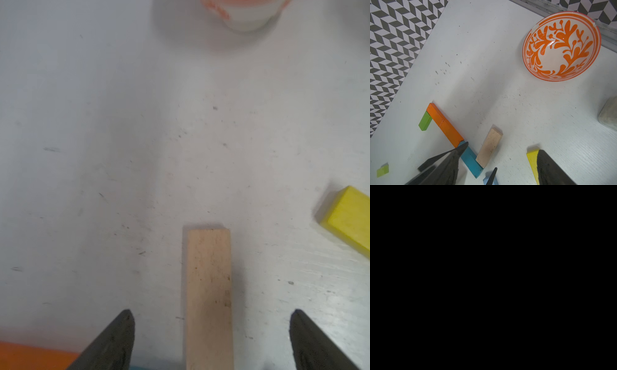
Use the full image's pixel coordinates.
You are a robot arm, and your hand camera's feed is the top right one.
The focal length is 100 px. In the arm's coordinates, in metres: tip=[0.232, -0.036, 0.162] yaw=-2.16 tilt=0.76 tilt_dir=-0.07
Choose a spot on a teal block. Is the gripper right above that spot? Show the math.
Teal block: pixel (469, 157)
Where the gripper would land: (522, 132)
Gap right in the picture ~ -0.130 m
Gap up in the picture ~ -0.065 m
Picture right, in the arm's axes = (cos(yaw), sin(yaw)) = (cos(-2.16), sin(-2.16)) = (-0.556, -0.831)
Picture up, in the arm's axes = (-sin(yaw), cos(yaw)) = (0.831, -0.556)
Move = gap right * picture right + gap up * picture up = -0.130 * (-0.556, -0.831) + (-0.065) * (0.831, -0.556) = (0.018, 0.144) m
Goal = tip + move = (0.232, -0.036) + (0.018, 0.144) = (0.250, 0.108) m
Length of the move = sqrt(0.018**2 + 0.144**2) = 0.145 m
Lined up (within 0.02 m)? 0.145 >= 0.02, so no
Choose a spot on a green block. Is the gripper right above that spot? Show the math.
Green block: pixel (425, 120)
Where the gripper would land: (522, 132)
Gap right in the picture ~ -0.313 m
Gap up in the picture ~ 0.016 m
Picture right, in the arm's axes = (cos(yaw), sin(yaw)) = (cos(-2.16), sin(-2.16)) = (-0.556, -0.831)
Picture up, in the arm's axes = (-sin(yaw), cos(yaw)) = (0.831, -0.556)
Move = gap right * picture right + gap up * picture up = -0.313 * (-0.556, -0.831) + 0.016 * (0.831, -0.556) = (0.187, 0.251) m
Goal = tip + move = (0.232, -0.036) + (0.187, 0.251) = (0.419, 0.215) m
Length of the move = sqrt(0.187**2 + 0.251**2) = 0.313 m
Lined up (within 0.02 m)? 0.313 >= 0.02, so no
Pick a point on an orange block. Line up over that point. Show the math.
Orange block: pixel (444, 124)
Where the gripper would land: (522, 132)
Gap right in the picture ~ -0.224 m
Gap up in the picture ~ 0.008 m
Picture right, in the arm's axes = (cos(yaw), sin(yaw)) = (cos(-2.16), sin(-2.16)) = (-0.556, -0.831)
Picture up, in the arm's axes = (-sin(yaw), cos(yaw)) = (0.831, -0.556)
Move = gap right * picture right + gap up * picture up = -0.224 * (-0.556, -0.831) + 0.008 * (0.831, -0.556) = (0.131, 0.182) m
Goal = tip + move = (0.232, -0.036) + (0.131, 0.182) = (0.363, 0.146) m
Length of the move = sqrt(0.131**2 + 0.182**2) = 0.224 m
Lined up before the move (within 0.02 m)? 0.224 >= 0.02, so no
